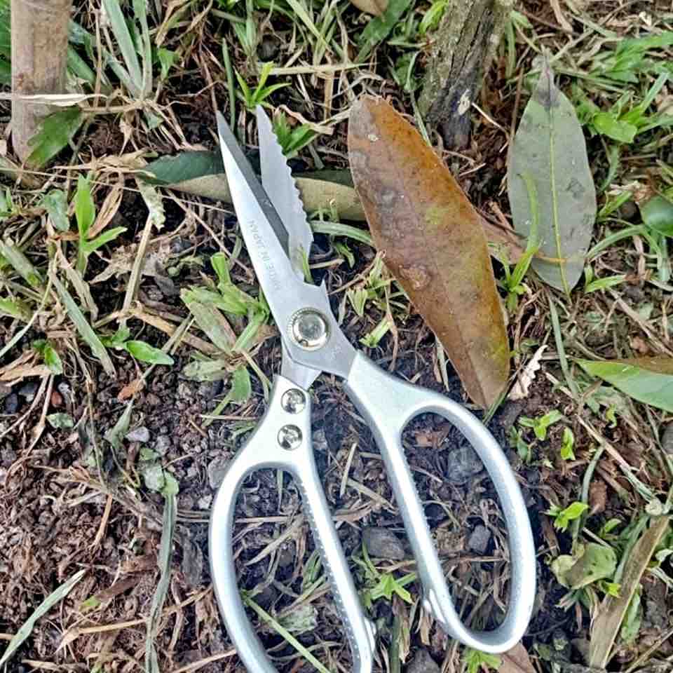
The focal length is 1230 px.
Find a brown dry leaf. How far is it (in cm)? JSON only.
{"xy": [430, 243], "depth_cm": 40.1}
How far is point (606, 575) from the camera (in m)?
0.408
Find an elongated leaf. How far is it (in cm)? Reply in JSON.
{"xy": [310, 191], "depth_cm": 41.1}
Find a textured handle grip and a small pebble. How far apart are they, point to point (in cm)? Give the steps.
Textured handle grip: pixel (388, 433), depth ≈ 39.1 cm
Small pebble: pixel (383, 544), depth ≈ 40.5 cm
Offset across the image ≈ 3.8 cm
Depth offset = 40.5 − 39.1 = 1.4 cm
Total distance = √(offset across the image² + depth offset²) = √(3.8² + 1.4²) = 4.0 cm
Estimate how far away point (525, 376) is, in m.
0.413
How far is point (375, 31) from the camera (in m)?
0.420
